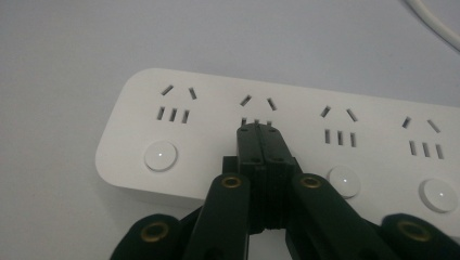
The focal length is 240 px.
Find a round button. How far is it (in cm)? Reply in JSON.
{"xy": [160, 157], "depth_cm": 10.8}
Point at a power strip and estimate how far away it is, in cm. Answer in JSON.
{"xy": [378, 143], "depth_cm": 11.7}
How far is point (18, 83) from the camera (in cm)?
16.2
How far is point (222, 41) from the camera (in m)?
0.188
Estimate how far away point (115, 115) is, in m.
0.119
